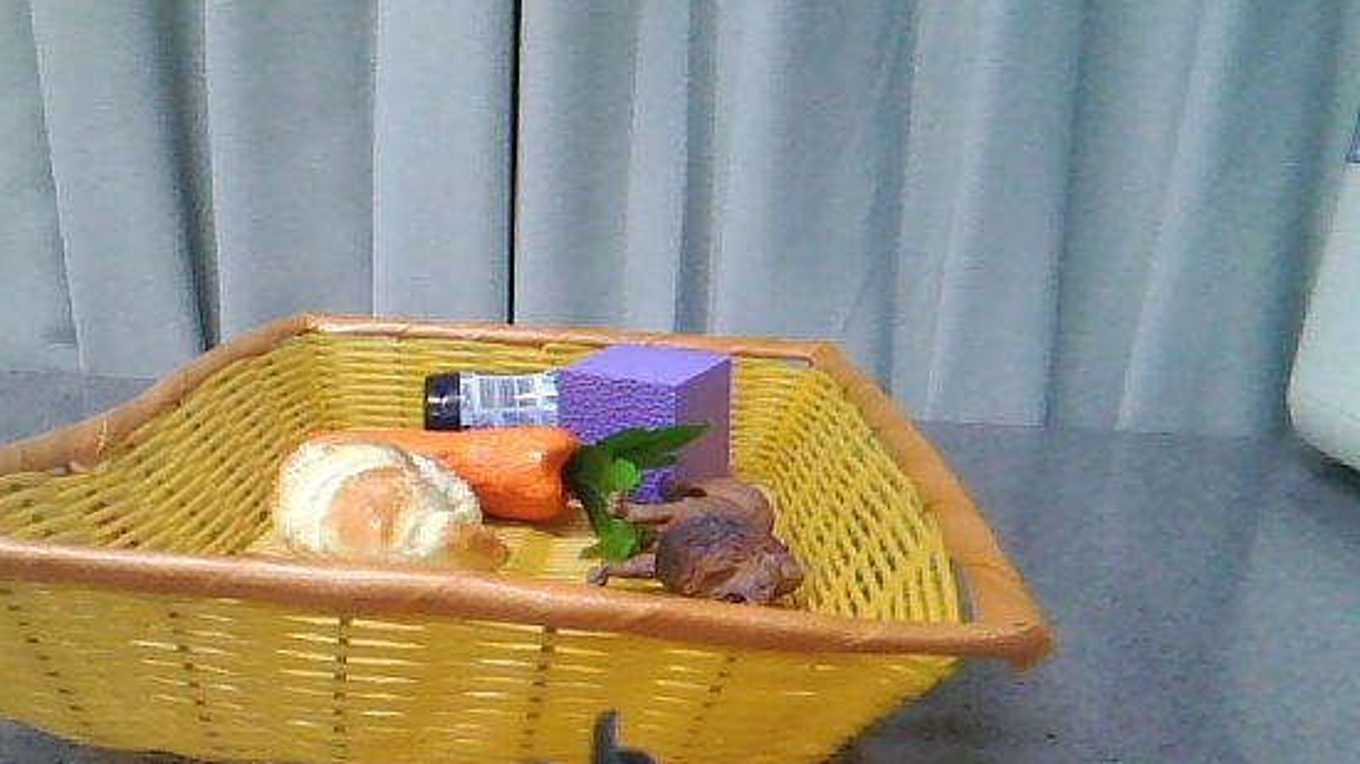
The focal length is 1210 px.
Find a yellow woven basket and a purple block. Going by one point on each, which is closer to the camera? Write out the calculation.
Yellow woven basket: pixel (77, 572), depth ≈ 26.5 cm
Purple block: pixel (621, 386), depth ≈ 52.5 cm
Compare the depths: 26.5 < 52.5
Answer: yellow woven basket
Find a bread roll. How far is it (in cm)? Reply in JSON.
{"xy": [357, 498], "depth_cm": 42.6}
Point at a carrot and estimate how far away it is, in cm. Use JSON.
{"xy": [510, 468], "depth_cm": 50.4}
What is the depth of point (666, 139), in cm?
73.5
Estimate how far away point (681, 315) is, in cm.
77.9
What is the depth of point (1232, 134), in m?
0.696
